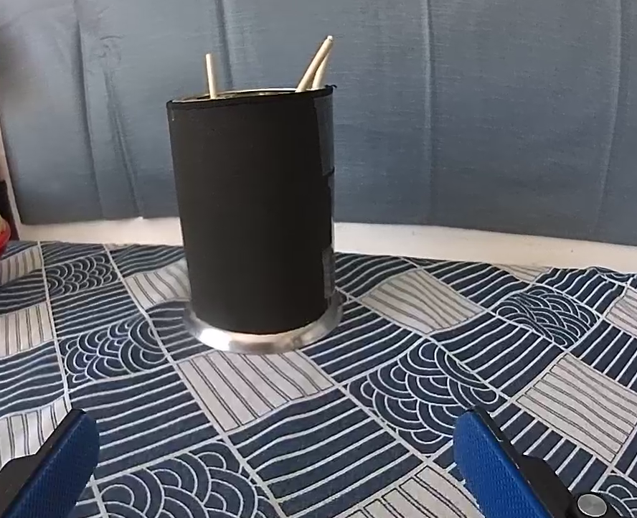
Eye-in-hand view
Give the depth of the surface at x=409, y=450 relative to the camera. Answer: 20.6 centimetres
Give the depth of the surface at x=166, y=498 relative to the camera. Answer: 17.4 centimetres
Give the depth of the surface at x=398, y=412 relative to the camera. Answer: 23.2 centimetres
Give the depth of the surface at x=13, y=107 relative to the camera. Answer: 48.6 centimetres
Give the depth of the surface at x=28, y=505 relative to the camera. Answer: 6.1 centimetres
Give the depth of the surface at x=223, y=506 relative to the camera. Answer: 17.3 centimetres
